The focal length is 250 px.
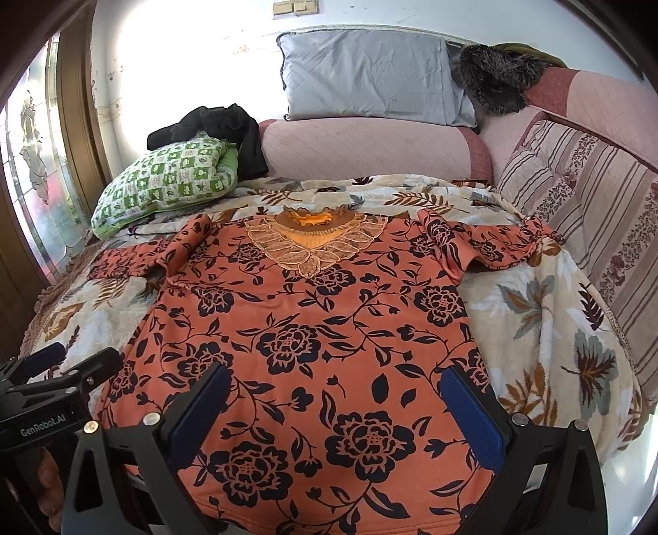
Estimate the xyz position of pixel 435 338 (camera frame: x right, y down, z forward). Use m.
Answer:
(0.122, 0.059, 0.285)

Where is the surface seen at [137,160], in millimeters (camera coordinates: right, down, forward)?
(-641, -421, 557)

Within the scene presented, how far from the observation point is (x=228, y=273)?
40.8cm

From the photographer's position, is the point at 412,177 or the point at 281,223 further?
the point at 412,177

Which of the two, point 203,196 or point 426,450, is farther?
point 203,196

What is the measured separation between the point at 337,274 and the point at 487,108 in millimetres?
876

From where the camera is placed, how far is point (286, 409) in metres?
0.230

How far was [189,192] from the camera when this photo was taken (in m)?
0.564

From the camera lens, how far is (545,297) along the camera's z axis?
29.9cm

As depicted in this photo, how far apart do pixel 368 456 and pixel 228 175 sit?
69.2 cm

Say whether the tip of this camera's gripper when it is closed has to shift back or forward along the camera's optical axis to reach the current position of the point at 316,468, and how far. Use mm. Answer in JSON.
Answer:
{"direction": "forward", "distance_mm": 58}

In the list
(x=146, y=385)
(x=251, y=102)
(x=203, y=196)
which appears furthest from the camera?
(x=251, y=102)

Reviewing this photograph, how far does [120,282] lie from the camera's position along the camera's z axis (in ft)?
1.348

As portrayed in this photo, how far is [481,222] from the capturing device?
50.4 cm

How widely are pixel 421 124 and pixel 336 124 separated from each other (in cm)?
27.3

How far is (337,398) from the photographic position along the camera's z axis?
0.238m

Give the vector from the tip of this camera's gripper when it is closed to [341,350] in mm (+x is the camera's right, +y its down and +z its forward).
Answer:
(8, 32, 152)

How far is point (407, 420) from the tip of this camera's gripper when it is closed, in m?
0.143

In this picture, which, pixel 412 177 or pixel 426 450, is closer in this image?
pixel 426 450

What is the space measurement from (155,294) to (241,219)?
0.250m

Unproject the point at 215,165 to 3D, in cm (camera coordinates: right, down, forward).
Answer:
(-32.0, -33.4, 57.1)

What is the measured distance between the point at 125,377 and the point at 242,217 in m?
0.433

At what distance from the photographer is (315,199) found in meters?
0.608

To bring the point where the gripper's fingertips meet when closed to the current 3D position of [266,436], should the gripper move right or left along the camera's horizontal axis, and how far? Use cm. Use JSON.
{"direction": "left", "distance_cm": 6.6}

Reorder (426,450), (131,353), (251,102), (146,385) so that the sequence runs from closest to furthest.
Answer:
(426,450) → (146,385) → (131,353) → (251,102)

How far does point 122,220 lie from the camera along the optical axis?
53.5 centimetres

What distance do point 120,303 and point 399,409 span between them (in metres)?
0.488
